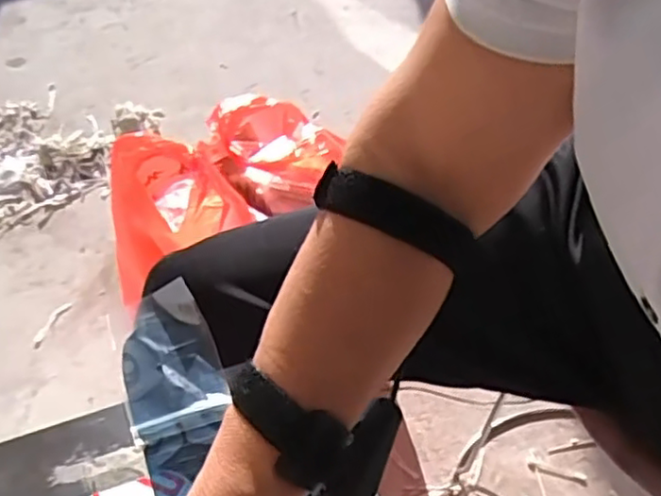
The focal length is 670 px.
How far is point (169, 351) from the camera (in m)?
0.438
